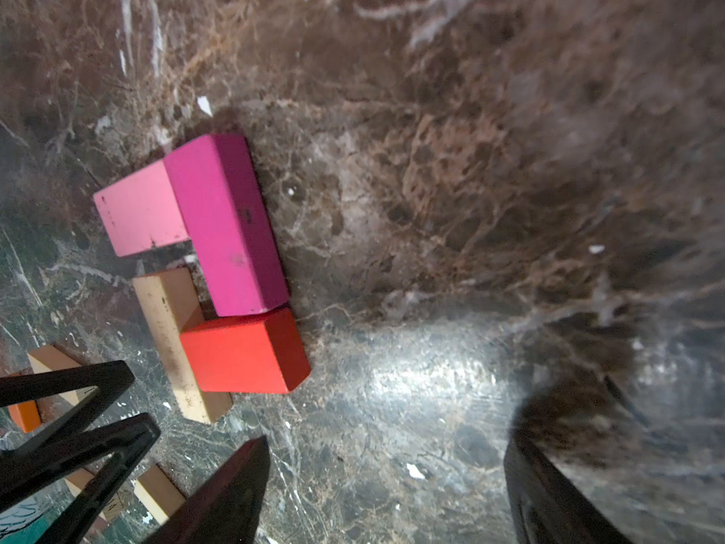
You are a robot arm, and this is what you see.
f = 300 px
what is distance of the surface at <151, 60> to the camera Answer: Roughly 13.0 cm.
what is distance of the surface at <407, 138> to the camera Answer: Roughly 8.8 cm.
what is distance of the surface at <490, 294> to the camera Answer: Roughly 8.8 cm.
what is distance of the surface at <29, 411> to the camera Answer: Roughly 36.5 cm.
